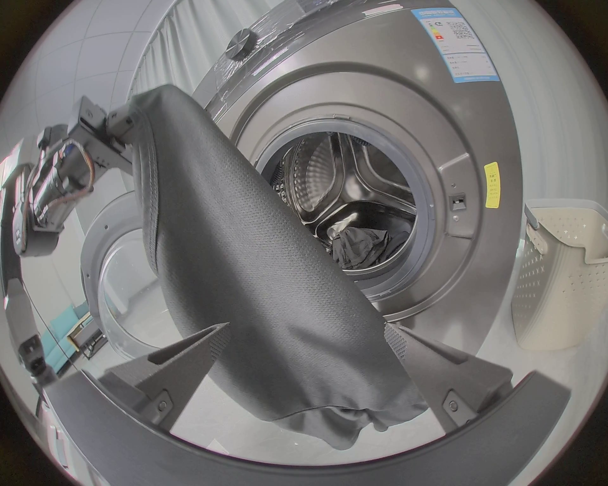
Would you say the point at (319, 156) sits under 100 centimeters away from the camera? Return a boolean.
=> true
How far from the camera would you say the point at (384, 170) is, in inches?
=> The depth is 16.7 inches.
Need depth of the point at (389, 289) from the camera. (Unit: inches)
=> Depth: 10.3 inches.
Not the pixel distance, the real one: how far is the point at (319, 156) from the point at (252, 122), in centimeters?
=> Straight line: 31.4 centimeters.
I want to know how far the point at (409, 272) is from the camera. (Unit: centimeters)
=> Approximately 23.0 centimeters.
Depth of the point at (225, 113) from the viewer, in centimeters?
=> Around 23.0 centimeters.
